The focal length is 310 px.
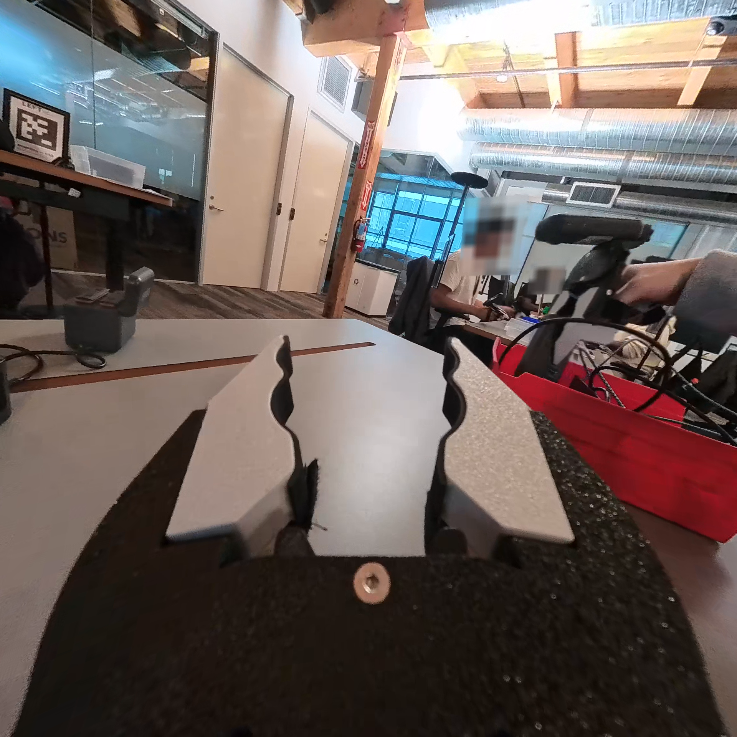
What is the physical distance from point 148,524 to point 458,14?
3.39m

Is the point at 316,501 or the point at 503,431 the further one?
the point at 316,501

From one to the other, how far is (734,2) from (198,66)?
155.98 inches

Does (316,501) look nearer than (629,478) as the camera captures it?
Yes

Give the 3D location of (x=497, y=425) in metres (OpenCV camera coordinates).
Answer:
(0.036, 0.016, 0.085)

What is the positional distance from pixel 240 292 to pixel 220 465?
4361 mm

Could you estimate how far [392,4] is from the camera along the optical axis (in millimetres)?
2949

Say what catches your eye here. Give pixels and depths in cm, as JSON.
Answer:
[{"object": "seated person", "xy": [450, 291], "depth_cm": 209.3}, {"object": "red bin", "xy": [638, 458], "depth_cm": 32.4}, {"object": "hub", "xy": [536, 351], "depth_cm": 40.9}, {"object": "wooden post", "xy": [359, 199], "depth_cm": 349.9}, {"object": "grey table", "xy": [119, 418], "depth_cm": 25.2}]

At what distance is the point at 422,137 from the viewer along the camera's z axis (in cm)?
438.7

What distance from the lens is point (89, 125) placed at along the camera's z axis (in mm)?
2609

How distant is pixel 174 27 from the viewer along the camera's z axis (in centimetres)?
277.2

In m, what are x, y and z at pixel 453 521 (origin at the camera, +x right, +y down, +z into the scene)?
(0.020, 0.036, 0.073)

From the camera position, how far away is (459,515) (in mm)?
70

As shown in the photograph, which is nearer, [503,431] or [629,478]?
[503,431]

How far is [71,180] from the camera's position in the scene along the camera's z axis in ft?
3.68

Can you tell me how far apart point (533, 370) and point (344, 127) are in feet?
17.74

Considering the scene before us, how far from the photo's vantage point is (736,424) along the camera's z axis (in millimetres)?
550

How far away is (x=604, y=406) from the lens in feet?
1.06
